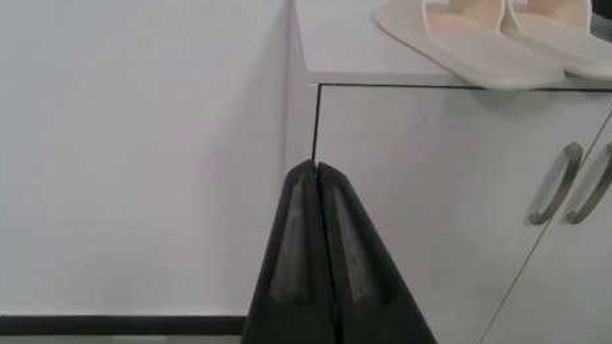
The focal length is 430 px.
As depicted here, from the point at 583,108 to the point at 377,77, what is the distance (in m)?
0.135

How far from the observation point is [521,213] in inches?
12.94

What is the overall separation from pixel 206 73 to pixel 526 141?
311 mm

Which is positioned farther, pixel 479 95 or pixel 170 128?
pixel 170 128

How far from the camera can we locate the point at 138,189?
1.757 ft

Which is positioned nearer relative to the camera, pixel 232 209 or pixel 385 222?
pixel 385 222

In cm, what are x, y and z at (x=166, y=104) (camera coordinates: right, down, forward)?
(-15.6, -7.4, 46.9)

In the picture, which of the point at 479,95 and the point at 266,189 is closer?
the point at 479,95

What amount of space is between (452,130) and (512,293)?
0.654ft

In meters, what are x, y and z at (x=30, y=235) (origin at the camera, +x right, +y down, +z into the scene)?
(-0.392, 0.090, 0.575)

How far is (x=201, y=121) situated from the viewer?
0.484 metres

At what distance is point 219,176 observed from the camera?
529 mm

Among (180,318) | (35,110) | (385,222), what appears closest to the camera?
(385,222)

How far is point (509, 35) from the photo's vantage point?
0.950ft

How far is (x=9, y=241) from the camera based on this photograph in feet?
1.912

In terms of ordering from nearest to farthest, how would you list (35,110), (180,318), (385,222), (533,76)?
(533,76)
(385,222)
(35,110)
(180,318)

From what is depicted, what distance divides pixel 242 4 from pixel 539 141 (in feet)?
0.940

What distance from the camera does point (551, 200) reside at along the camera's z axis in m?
0.321

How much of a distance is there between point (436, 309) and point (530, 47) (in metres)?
0.244

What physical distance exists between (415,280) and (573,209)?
0.435 ft

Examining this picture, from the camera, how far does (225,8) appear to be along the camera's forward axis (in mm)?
416

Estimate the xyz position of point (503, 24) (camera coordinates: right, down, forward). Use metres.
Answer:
(0.132, -0.099, 0.298)

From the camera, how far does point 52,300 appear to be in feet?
2.192
